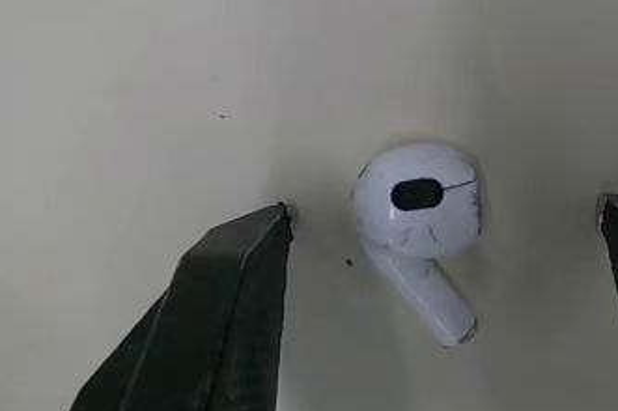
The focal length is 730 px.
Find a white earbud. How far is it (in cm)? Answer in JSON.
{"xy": [417, 200], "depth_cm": 9.6}
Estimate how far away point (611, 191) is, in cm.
10.0
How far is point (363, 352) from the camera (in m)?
0.108
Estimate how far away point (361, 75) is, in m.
0.095
